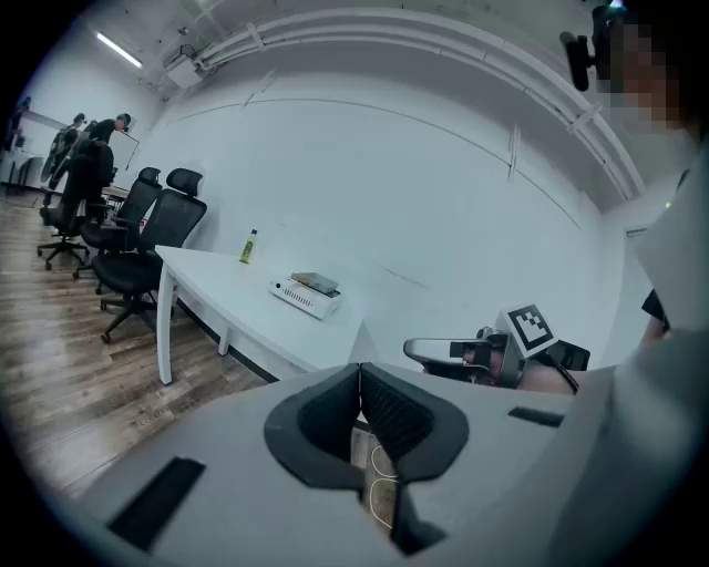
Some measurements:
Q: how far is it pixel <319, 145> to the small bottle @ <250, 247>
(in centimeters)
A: 87.2 centimeters
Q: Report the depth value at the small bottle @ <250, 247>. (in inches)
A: 39.5 inches
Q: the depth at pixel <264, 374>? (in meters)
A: 1.064 meters
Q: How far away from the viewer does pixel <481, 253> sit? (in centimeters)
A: 83.2 centimeters
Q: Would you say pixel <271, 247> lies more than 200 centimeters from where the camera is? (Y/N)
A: N
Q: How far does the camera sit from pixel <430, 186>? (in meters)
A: 0.873 meters
